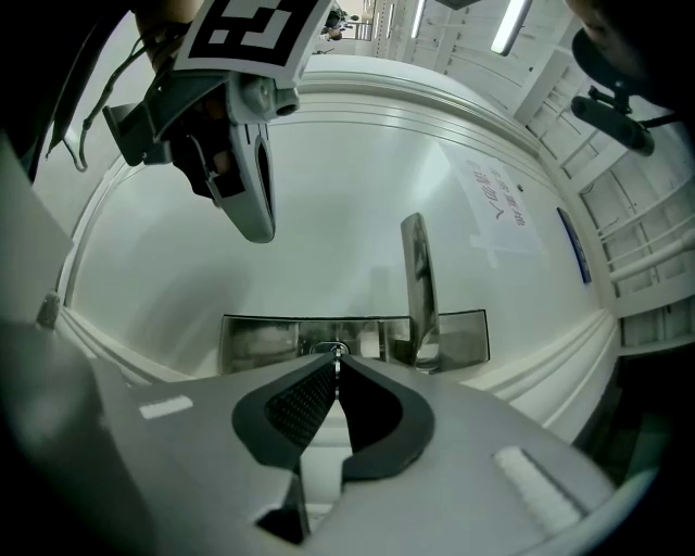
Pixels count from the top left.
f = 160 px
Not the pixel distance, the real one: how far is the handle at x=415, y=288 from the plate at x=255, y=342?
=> Roughly 168 mm.
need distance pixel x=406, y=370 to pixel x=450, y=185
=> Roughly 330 mm.
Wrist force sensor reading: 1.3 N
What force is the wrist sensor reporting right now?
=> The wrist force sensor reads 1.3 N.
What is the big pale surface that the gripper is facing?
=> It is facing a white door.
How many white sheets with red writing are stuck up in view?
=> There is one white sheet with red writing.
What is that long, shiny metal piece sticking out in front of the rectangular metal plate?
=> A lever handle
